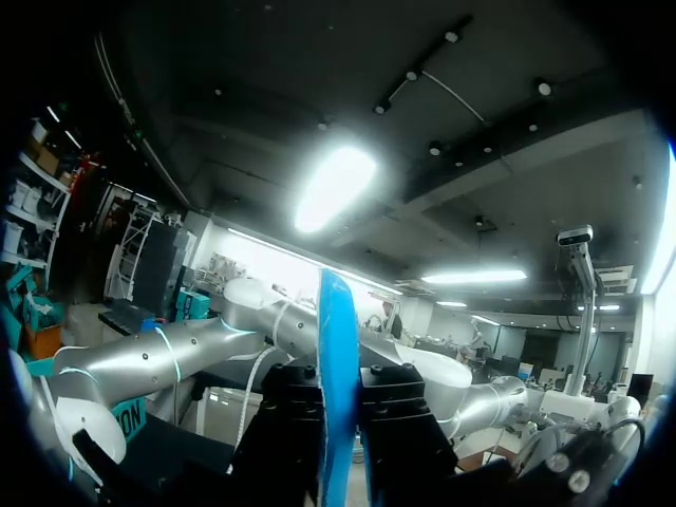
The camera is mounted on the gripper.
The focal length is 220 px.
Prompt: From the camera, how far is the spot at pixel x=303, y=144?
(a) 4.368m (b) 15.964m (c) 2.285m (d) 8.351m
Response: (c) 2.285m

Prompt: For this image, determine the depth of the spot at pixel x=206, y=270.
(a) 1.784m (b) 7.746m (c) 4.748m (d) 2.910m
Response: (c) 4.748m

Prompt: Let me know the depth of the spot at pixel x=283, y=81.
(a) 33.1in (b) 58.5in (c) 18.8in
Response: (b) 58.5in

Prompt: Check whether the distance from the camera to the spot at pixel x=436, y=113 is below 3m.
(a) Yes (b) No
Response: (a) Yes

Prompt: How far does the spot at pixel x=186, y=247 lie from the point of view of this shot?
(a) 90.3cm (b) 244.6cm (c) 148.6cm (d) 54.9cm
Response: (c) 148.6cm

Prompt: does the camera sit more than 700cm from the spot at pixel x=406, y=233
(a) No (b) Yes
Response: (a) No

